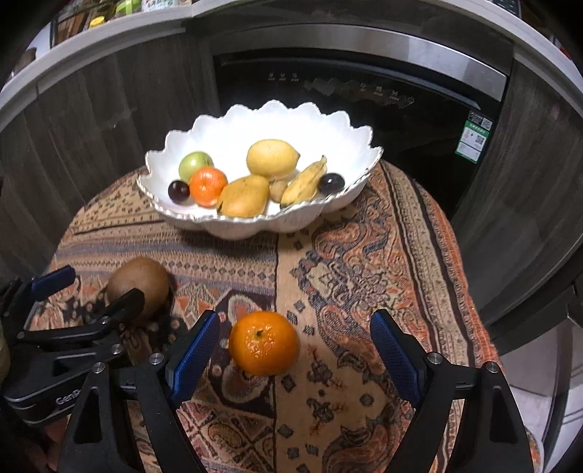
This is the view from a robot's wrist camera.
When you look at this picture and think about how far things are from the camera, which would you say is nearer, the white bowl @ (233,124) or the orange @ (263,343)?

Looks like the orange.

please estimate depth for point (435,265)
In inches, please.

8.0in.

Judging from the image, how far is point (439,184) from the orange @ (263,343) (inches)?

About 15.8in apart.

From the viewpoint of this shot, is point (453,251) under 21in away?

Yes.

